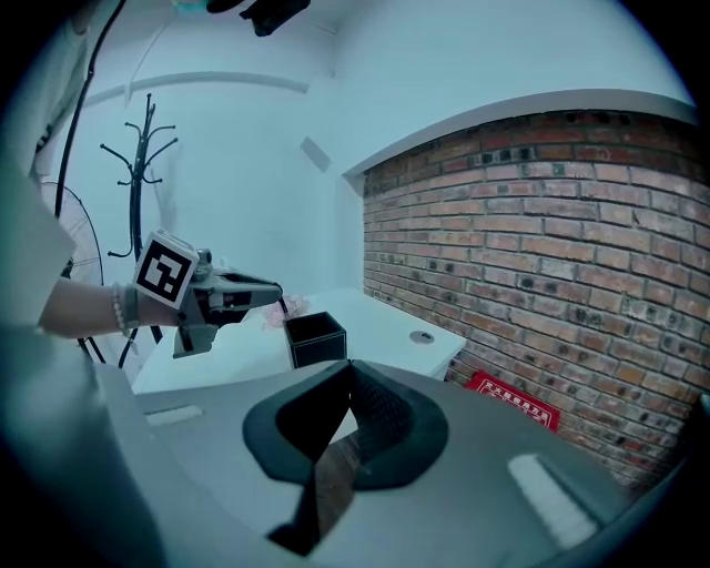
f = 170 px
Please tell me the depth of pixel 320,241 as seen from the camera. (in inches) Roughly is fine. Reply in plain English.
The camera is 41 in from pixel 320,241.

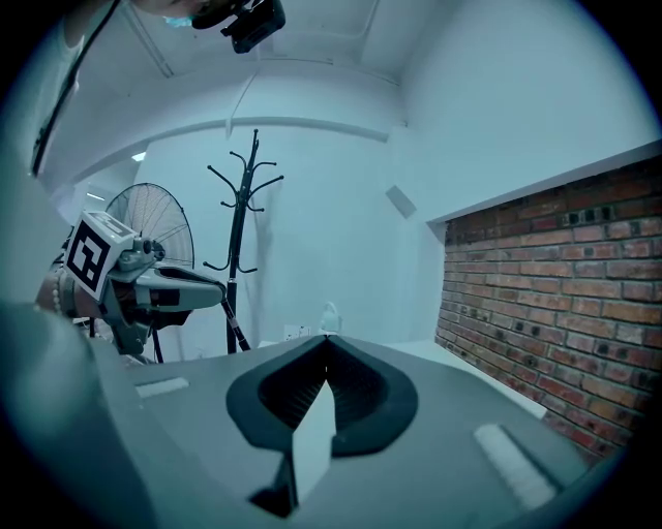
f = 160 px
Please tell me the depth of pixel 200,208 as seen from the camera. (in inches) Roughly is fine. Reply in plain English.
The camera is 34 in from pixel 200,208.

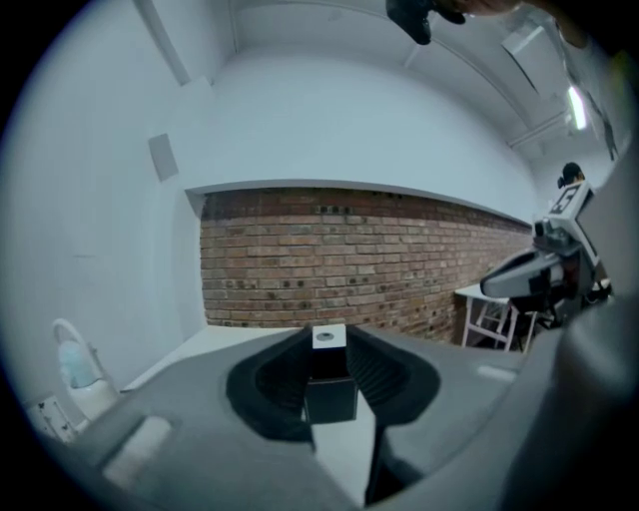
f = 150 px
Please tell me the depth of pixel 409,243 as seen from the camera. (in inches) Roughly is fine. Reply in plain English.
The camera is 34 in from pixel 409,243.

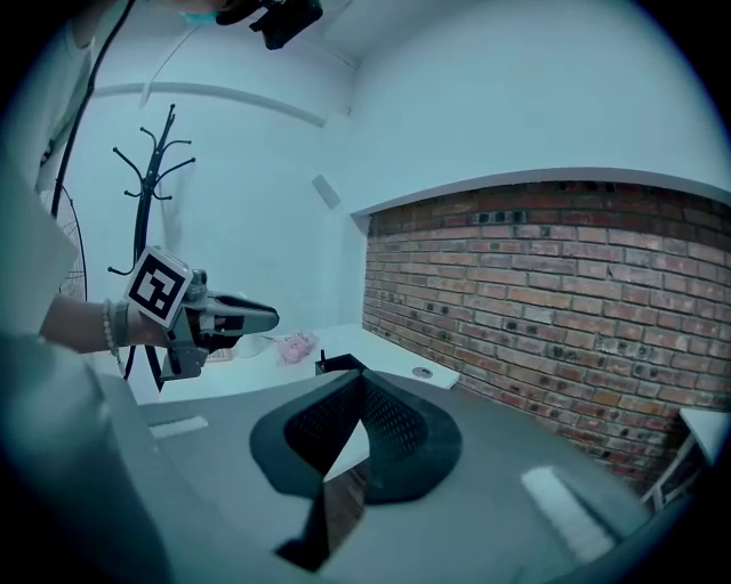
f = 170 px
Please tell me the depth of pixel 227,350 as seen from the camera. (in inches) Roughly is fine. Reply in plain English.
The camera is 18 in from pixel 227,350.

